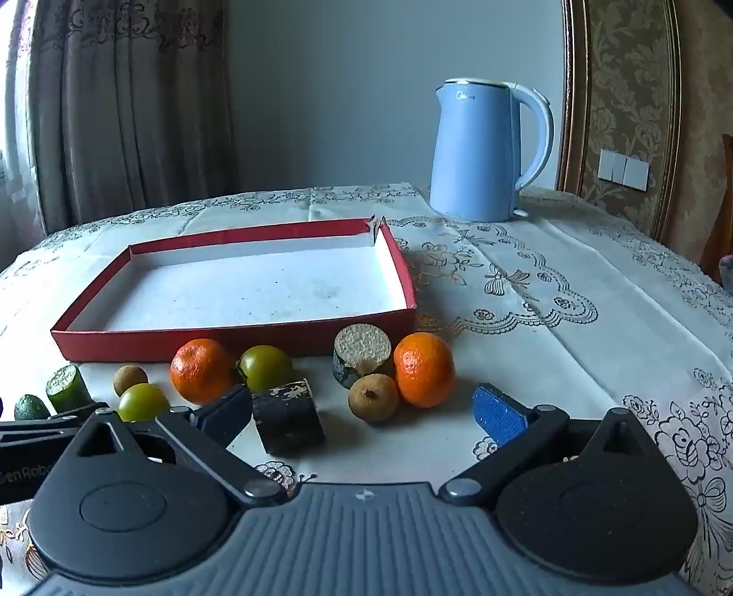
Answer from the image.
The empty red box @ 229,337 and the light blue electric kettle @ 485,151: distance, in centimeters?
45.1 cm
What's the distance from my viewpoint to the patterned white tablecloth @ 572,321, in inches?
11.0 in
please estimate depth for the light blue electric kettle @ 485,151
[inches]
18.3 in
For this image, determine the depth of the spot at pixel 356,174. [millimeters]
1202 mm
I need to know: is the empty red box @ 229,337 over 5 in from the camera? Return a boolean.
true
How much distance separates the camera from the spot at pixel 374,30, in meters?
0.907 m
